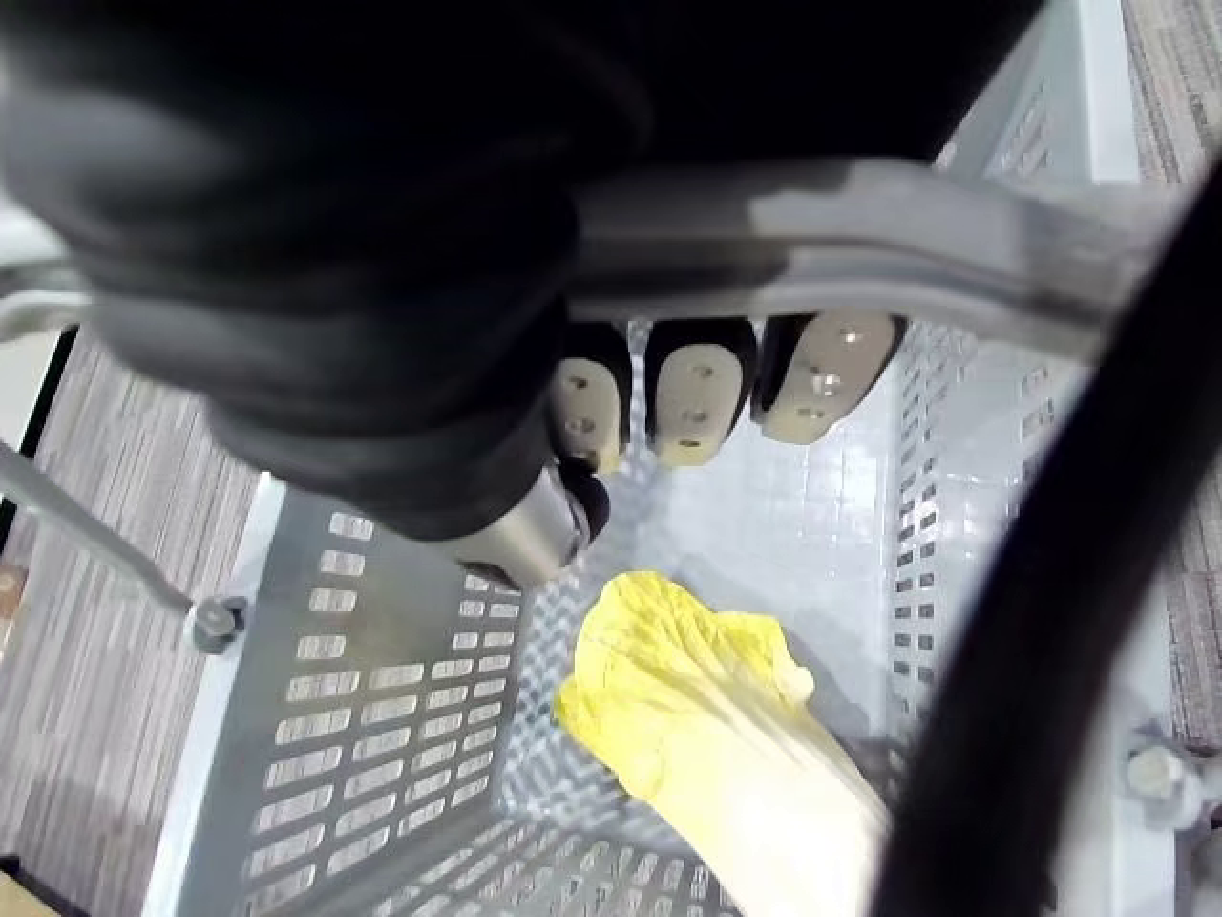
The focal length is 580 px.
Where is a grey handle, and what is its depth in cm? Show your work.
Pixel: (860, 218)
Endpoints: (873, 306), (886, 162)
Span in pixels = √((886 - 873)² + (306 - 162)²) = 145 px
Physical span ≈ 1.6 cm
Depth = focal length × physical span / span in pixels = 580 × 1.6 / 145 = 6.4 cm
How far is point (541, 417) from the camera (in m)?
0.08
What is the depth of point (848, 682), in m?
0.31
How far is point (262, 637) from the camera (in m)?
0.20
